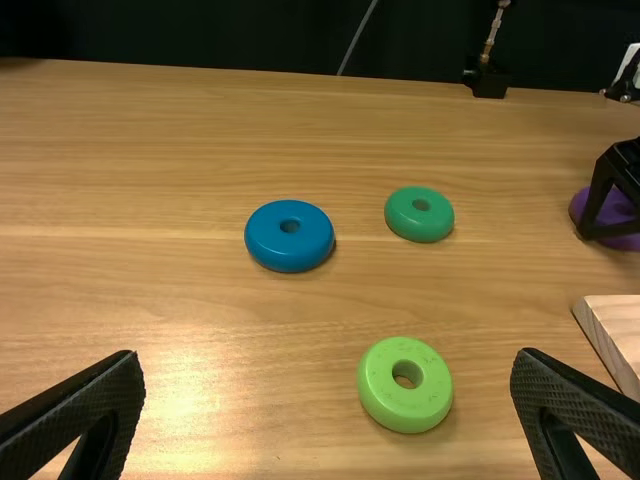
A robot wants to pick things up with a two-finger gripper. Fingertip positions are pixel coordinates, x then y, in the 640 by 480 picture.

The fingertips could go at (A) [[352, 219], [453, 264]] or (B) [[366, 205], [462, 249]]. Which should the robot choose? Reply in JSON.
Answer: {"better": "B", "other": "slips"}

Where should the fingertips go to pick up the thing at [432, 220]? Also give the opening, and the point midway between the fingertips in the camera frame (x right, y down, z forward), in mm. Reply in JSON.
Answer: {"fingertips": [[372, 206], [464, 233]], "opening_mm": 79, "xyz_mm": [79, -16, 332]}

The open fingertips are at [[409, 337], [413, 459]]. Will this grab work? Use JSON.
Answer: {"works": true}

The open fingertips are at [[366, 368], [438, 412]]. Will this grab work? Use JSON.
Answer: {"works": false, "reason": "too_narrow"}

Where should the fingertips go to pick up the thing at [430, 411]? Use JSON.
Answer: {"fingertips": [[343, 358], [464, 425]]}

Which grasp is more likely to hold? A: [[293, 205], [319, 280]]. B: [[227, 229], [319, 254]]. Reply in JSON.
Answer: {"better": "A", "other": "finger_hits_object"}

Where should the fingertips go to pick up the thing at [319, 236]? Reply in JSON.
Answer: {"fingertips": [[232, 240], [345, 243]]}

